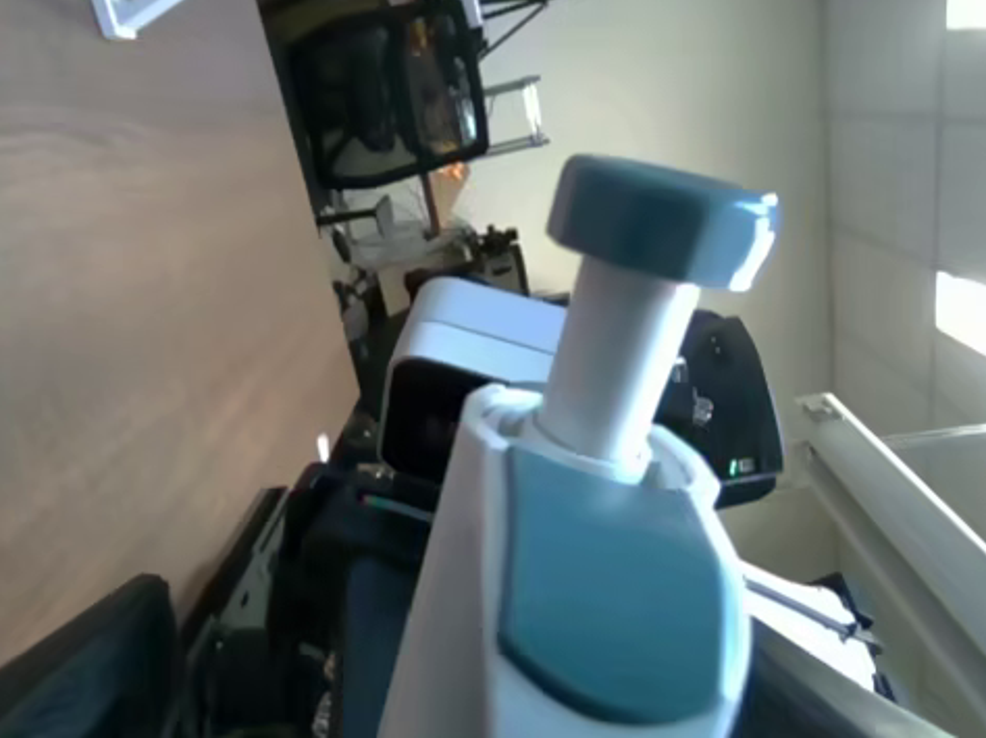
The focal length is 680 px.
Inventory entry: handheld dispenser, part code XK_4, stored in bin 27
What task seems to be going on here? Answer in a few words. Handling a pipette-like tool
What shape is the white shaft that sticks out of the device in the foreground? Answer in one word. Cylinder
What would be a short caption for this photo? Tilted close-up of a pipette-like device indoors
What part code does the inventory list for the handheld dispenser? XK_4
How far do the arm's fingertips sit from the blue plunger at x=658, y=219? Round it. Approximately 3 inches.
